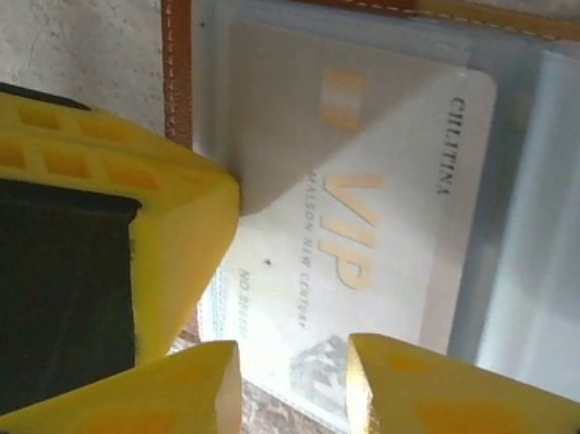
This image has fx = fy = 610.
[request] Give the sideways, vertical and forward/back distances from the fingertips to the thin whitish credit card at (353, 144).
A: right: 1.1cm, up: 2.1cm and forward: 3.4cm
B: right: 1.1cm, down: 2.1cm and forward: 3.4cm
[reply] A
